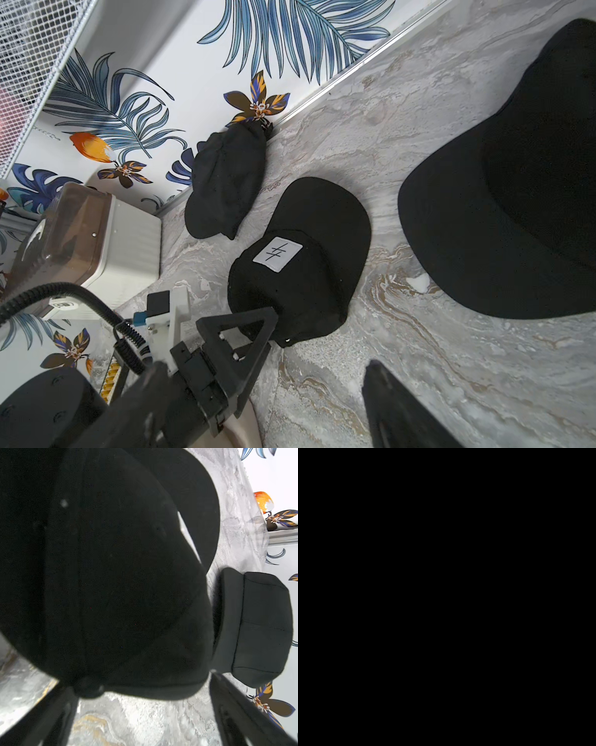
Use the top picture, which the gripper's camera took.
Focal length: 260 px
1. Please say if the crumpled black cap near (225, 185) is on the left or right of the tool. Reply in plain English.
The crumpled black cap near (225, 185) lies to the gripper's left.
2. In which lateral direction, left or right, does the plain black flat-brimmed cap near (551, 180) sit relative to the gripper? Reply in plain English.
Relative to the gripper, the plain black flat-brimmed cap near (551, 180) is on the right.
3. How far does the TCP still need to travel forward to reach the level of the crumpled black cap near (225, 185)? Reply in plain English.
The fingertips would draw level with the crumpled black cap near (225, 185) after a forward move of 14.0in.
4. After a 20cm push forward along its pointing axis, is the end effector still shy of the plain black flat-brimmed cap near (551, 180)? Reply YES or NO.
NO
